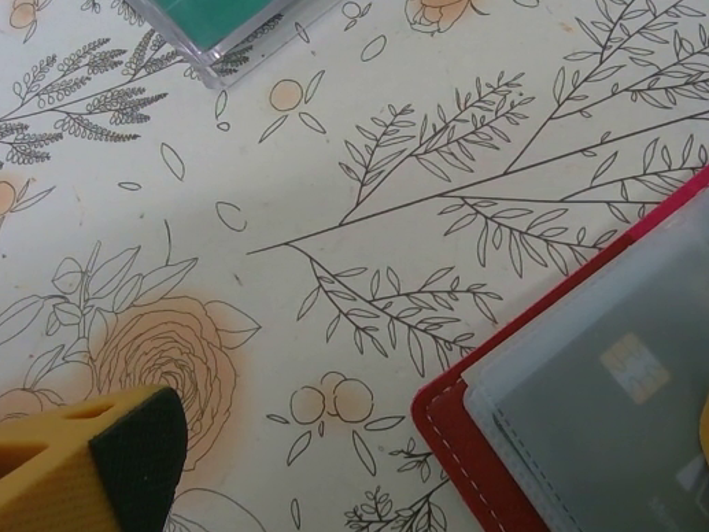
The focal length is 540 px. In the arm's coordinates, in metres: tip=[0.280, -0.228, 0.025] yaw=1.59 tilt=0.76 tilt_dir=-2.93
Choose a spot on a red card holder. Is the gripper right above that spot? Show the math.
Red card holder: pixel (490, 492)
Going straight down, the gripper lands at: (457, 404)
Gap right in the picture ≈ 0.006 m
Gap up in the picture ≈ -0.016 m
Picture right, in the arm's axes = (cos(yaw), sin(yaw)) = (cos(1.59), sin(1.59)) = (-0.019, 1.000)
Picture up, in the arm's axes = (-sin(yaw), cos(yaw)) = (-1.000, -0.019)
Move = gap right · picture right + gap up · picture up = 0.006 · (-0.019, 1.000) + (-0.016) · (-1.000, -0.019) = (0.016, 0.006) m
New position = tip + move = (0.280, -0.228) + (0.016, 0.006) = (0.296, -0.222) m
Length of the move = √(0.016² + 0.006²) = 0.017 m
Lined up (within 0.02 m)? 0.017 < 0.02, so yes
